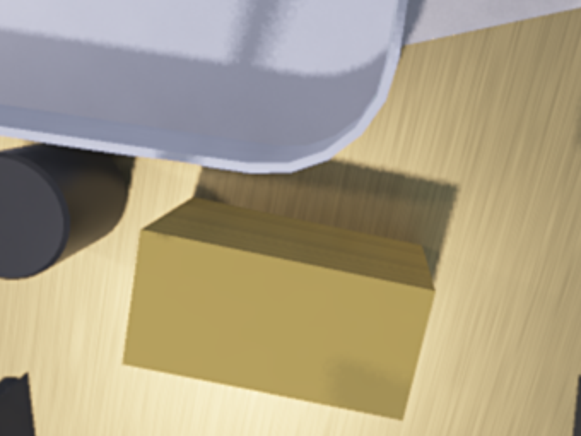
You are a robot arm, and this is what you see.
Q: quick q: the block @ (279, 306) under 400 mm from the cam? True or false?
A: true
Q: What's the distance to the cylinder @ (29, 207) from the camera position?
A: 187 mm
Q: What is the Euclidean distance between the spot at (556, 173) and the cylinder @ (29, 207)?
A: 170 mm
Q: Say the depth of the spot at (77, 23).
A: 216 mm
